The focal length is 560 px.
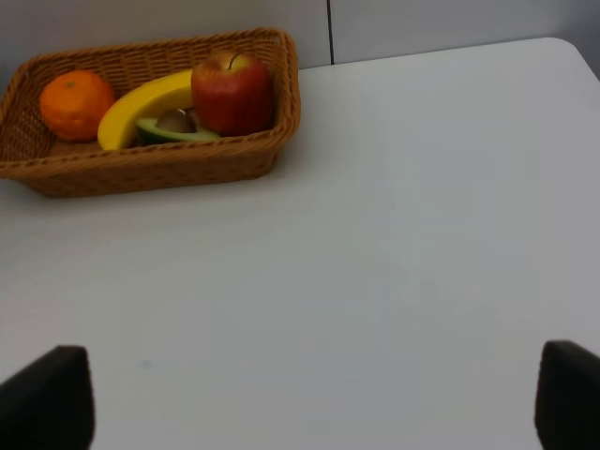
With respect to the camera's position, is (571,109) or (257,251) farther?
(571,109)

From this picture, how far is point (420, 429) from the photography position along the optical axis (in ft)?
1.217

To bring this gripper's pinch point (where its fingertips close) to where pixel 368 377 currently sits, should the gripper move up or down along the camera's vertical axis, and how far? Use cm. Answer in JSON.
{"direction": "down", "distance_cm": 7.4}

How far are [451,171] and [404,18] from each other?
8.09 inches

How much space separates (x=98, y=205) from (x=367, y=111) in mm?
290

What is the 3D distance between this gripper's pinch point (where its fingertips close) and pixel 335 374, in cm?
29.3

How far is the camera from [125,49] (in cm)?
60.7

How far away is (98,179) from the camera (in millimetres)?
517

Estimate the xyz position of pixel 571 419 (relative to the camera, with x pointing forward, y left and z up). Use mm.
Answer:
(109, -52, -36)

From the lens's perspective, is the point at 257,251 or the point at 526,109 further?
the point at 526,109

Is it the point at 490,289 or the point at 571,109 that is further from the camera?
the point at 571,109

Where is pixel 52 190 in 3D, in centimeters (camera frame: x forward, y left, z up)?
(53.3, 23.0, 3.6)

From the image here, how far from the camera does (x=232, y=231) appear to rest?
0.506 meters

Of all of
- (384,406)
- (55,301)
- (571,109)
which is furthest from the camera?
(571,109)

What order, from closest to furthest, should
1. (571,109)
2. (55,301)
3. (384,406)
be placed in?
(384,406) < (55,301) < (571,109)

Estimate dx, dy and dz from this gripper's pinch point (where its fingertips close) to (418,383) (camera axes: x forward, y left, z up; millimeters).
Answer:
(272, -78, -76)

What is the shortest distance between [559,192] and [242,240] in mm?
279

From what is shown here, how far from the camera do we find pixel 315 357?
1.355 ft

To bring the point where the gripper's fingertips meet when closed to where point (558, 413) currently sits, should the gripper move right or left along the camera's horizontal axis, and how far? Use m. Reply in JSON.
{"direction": "right", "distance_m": 0.047}

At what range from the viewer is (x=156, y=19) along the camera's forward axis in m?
0.608

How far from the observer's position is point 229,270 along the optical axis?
1.562 feet

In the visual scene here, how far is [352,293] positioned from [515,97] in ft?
0.978

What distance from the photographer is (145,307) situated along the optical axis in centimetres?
45.9

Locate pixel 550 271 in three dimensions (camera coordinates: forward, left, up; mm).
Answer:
(442, -195, -33)

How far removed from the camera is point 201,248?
0.495 meters

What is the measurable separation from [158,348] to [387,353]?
0.172 meters

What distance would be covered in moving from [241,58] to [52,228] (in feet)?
0.778
